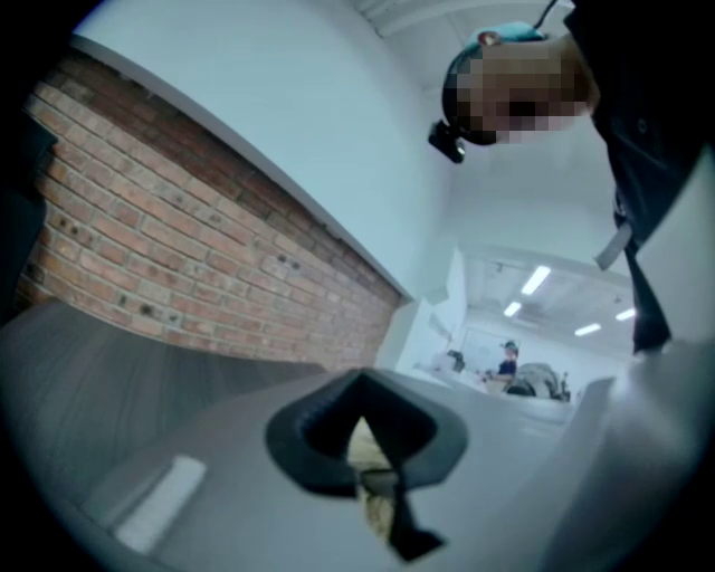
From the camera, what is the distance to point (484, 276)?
134.11 inches

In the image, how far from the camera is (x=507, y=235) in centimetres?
118.0

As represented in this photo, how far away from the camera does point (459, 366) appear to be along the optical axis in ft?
9.012

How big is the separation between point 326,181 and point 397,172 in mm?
526

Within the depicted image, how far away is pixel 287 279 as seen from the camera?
2.165ft

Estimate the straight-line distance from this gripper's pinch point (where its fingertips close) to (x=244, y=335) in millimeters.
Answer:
646

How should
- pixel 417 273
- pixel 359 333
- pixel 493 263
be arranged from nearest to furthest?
pixel 359 333 < pixel 417 273 < pixel 493 263

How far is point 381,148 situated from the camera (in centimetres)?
70.5

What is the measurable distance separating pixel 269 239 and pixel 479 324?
20.493ft

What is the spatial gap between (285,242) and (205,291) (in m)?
0.337

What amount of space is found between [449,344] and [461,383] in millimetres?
1840

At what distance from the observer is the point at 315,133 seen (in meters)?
0.455

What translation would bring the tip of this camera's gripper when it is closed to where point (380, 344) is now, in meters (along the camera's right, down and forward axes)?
(0.178, 0.432, 1.269)

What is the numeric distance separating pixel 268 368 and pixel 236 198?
640mm

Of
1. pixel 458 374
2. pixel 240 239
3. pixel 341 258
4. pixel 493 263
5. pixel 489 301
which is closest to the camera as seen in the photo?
pixel 240 239

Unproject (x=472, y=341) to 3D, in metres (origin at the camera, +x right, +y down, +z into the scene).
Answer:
(2.389, 1.135, 3.065)

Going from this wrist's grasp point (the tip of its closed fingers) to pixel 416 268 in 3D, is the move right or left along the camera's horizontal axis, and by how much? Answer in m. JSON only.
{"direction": "right", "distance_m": 0.446}

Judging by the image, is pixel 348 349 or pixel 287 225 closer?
pixel 287 225

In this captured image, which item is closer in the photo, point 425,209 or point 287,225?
point 287,225

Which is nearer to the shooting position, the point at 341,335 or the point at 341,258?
the point at 341,258

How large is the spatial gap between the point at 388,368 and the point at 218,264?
133.3 centimetres

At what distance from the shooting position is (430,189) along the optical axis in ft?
4.029

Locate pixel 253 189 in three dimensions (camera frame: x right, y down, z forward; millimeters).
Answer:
(-361, -338, 474)

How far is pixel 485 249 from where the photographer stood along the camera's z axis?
4.428 ft

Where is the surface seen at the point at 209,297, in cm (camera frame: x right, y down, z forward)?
(-49.2, 3.4, 44.9)

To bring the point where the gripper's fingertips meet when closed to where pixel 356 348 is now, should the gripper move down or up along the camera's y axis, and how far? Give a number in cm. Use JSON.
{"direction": "down", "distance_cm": 36.8}

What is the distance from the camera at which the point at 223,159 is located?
372 millimetres
